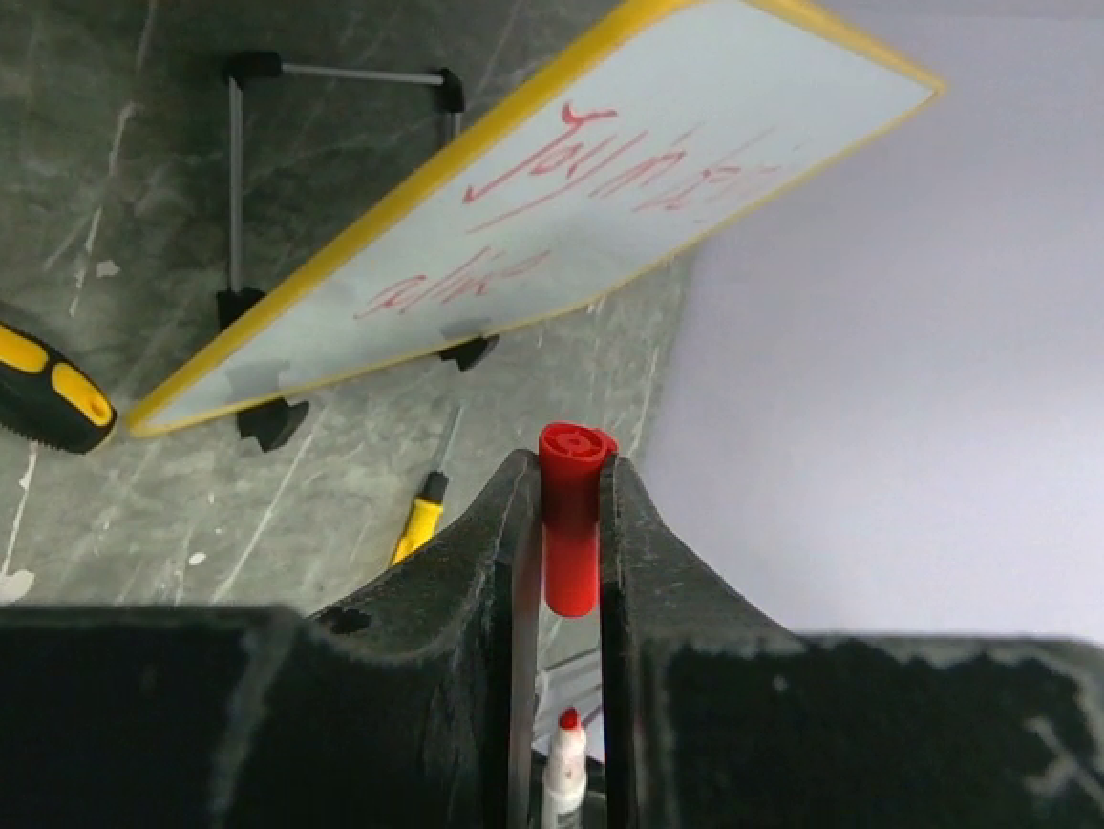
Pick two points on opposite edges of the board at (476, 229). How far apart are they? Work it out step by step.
Actual size: about 27.9 cm
Edge pixels: (132, 431), (836, 19)
Size in pixels = sqrt((836 - 132)^2 + (431 - 19)^2) = 816 px
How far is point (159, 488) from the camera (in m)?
0.355
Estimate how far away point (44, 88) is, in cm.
28.2
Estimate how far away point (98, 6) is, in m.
0.291
